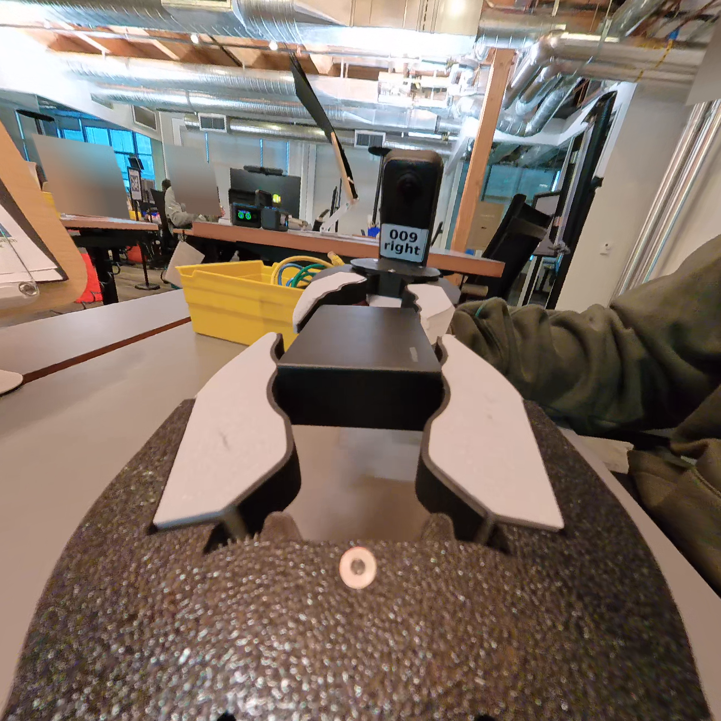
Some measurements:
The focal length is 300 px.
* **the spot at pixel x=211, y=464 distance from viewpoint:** 3 in
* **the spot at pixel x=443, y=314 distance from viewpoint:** 7 in
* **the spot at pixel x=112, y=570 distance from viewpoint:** 2 in
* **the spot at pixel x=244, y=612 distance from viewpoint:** 2 in
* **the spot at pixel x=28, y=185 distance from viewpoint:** 11 in
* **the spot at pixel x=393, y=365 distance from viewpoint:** 4 in
